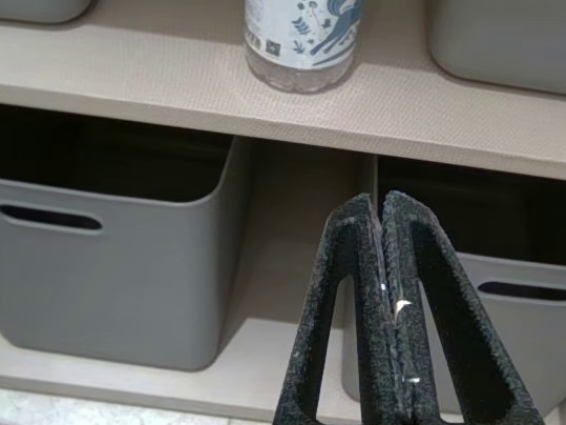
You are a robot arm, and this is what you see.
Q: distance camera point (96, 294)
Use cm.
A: 60.0
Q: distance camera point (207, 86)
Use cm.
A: 40.6
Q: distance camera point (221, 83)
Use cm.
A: 40.9
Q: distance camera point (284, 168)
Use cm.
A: 90.5
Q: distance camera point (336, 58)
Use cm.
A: 39.1
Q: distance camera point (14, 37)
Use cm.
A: 42.1
